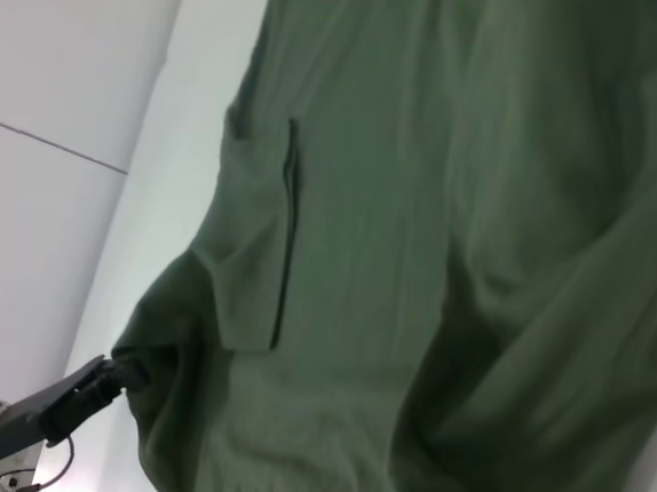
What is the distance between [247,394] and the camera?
0.445m

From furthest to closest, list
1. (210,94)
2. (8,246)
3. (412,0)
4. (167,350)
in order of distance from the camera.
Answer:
(8,246)
(210,94)
(167,350)
(412,0)

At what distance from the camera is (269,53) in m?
0.612

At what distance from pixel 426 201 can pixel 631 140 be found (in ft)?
0.377

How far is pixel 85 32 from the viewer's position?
0.930 meters

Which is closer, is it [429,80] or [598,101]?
[598,101]

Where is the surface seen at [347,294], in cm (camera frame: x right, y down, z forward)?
(1.1, 2.7, 38.9)

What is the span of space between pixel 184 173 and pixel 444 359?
0.497 meters

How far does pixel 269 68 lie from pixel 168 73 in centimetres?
36.1

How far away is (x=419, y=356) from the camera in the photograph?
32.1 cm

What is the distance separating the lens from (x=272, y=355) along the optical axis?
0.435 m

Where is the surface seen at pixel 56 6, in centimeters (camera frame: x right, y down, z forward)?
(-35.3, -31.1, 90.8)

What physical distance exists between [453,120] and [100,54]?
718 mm

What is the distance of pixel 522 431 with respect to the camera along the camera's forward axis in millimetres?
255

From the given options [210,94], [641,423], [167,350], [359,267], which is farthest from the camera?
[210,94]

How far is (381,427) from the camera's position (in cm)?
32.4

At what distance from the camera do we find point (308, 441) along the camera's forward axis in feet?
1.212

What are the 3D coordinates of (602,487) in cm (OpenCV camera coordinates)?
(9.0, 8.0, 23.0)

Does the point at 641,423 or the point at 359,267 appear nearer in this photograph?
the point at 641,423

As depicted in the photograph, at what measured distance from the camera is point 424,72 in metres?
0.398

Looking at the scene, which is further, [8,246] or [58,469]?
[8,246]

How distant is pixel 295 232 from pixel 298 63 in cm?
16.3

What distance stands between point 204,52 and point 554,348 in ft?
2.139
